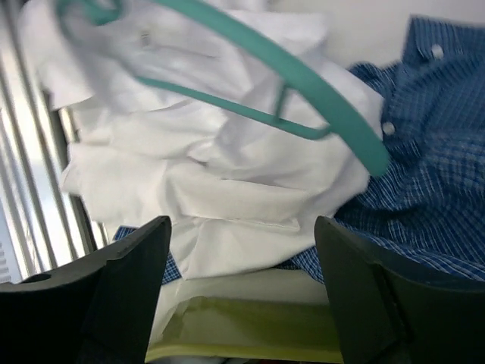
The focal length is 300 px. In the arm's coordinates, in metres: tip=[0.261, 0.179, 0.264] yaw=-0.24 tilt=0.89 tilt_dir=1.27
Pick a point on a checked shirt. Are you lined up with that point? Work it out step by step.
Checked shirt: pixel (432, 173)
Spot straight below the gripper: (233, 206)
Offset right in the picture ≈ 0.171 m
Offset up in the picture ≈ 0.029 m
Picture right, in the arm's axes = (cos(yaw), sin(yaw)) = (cos(-0.24), sin(-0.24)) = (0.971, -0.238)
Picture up, in the arm's axes = (-sin(yaw), cos(yaw)) = (0.238, 0.971)
Move = offset right · picture right + offset up · picture up = 0.171 · (0.971, -0.238) + 0.029 · (0.238, 0.971) = (0.173, -0.013) m
Goal = tip + move = (0.261, 0.179) + (0.173, -0.013) = (0.434, 0.166) m
Length of the move = √(0.173² + (-0.013)²) = 0.173 m
Lined up (within 0.02 m)? 0.173 ≥ 0.02, so no
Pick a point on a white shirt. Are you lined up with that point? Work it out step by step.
White shirt: pixel (227, 182)
Spot straight below the gripper: (233, 206)
Offset right in the picture ≈ -0.005 m
Offset up in the picture ≈ 0.026 m
Picture right, in the arm's axes = (cos(yaw), sin(yaw)) = (cos(-0.24), sin(-0.24)) = (0.971, -0.238)
Picture up, in the arm's axes = (-sin(yaw), cos(yaw)) = (0.238, 0.971)
Move = offset right · picture right + offset up · picture up = -0.005 · (0.971, -0.238) + 0.026 · (0.238, 0.971) = (0.001, 0.026) m
Goal = tip + move = (0.261, 0.179) + (0.001, 0.026) = (0.262, 0.205) m
Length of the move = √(0.001² + 0.026²) = 0.026 m
Lined up (within 0.02 m)? 0.026 ≥ 0.02, so no
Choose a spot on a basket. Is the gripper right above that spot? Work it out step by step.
Basket: pixel (227, 337)
Spot straight below the gripper: (233, 206)
Offset right in the picture ≈ -0.008 m
Offset up in the picture ≈ -0.111 m
Picture right, in the arm's axes = (cos(yaw), sin(yaw)) = (cos(-0.24), sin(-0.24)) = (0.971, -0.238)
Picture up, in the arm's axes = (-sin(yaw), cos(yaw)) = (0.238, 0.971)
Move = offset right · picture right + offset up · picture up = -0.008 · (0.971, -0.238) + (-0.111) · (0.238, 0.971) = (-0.034, -0.106) m
Goal = tip + move = (0.261, 0.179) + (-0.034, -0.106) = (0.227, 0.073) m
Length of the move = √((-0.034)² + (-0.106)²) = 0.111 m
Lined up (within 0.02 m)? 0.111 ≥ 0.02, so no
